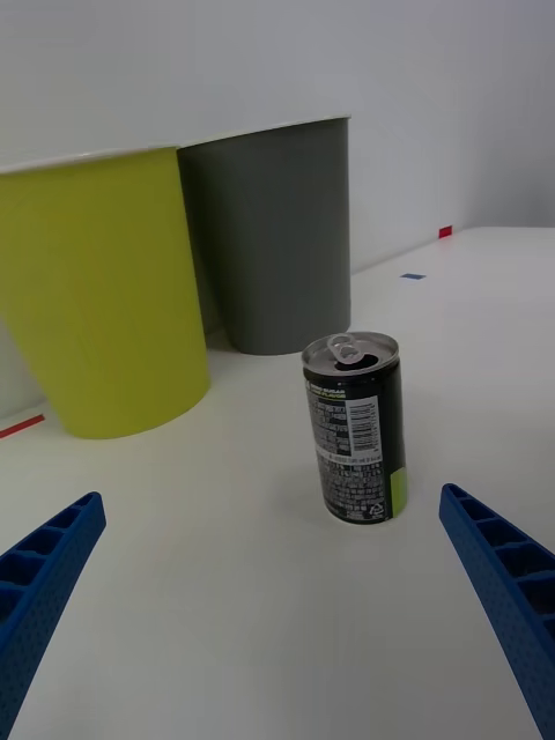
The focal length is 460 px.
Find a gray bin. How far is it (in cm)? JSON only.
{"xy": [272, 232], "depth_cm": 44.7}
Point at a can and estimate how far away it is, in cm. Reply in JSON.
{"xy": [355, 407], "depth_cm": 22.9}
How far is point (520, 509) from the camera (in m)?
0.252
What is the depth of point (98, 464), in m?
0.382
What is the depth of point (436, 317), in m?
0.541
